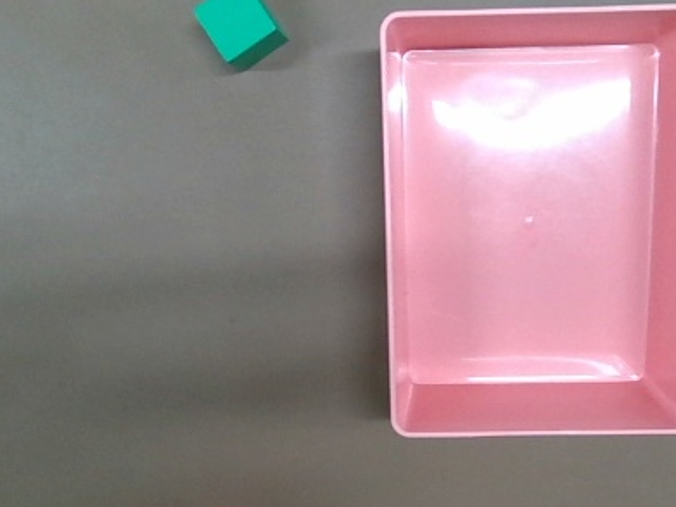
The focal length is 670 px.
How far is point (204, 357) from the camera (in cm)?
63.0
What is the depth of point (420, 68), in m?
0.57
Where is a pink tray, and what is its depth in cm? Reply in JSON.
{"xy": [548, 130], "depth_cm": 57.7}
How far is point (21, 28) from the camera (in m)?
0.57
